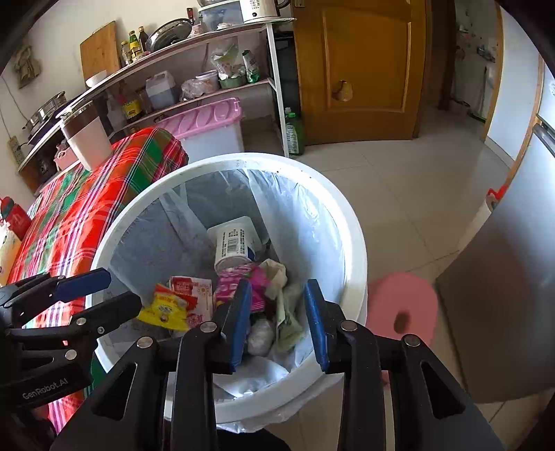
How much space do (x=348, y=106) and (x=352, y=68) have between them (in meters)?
0.227

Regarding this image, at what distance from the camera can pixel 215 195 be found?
0.245 m

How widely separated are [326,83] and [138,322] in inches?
45.16

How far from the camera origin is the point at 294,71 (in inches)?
32.80

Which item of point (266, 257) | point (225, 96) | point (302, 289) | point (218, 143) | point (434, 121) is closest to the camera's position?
point (302, 289)

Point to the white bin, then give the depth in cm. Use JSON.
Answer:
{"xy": [354, 243], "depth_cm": 13.1}

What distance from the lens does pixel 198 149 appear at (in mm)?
852

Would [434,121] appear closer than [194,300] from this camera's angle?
No

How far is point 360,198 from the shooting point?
86.3 cm

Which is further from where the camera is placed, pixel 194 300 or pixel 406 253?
pixel 406 253

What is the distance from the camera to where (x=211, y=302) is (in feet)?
0.750

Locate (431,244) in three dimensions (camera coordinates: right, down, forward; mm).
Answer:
(618, 42, 683)

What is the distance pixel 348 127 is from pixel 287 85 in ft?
1.351

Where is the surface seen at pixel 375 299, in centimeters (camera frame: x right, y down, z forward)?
(22.6, 14.9, 42.9)

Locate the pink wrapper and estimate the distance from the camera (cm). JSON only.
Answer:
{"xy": [258, 280], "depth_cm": 22.1}

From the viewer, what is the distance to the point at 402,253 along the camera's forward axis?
681 millimetres

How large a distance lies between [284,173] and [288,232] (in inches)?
2.59

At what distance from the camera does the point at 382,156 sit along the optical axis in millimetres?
1033

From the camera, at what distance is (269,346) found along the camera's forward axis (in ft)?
0.616
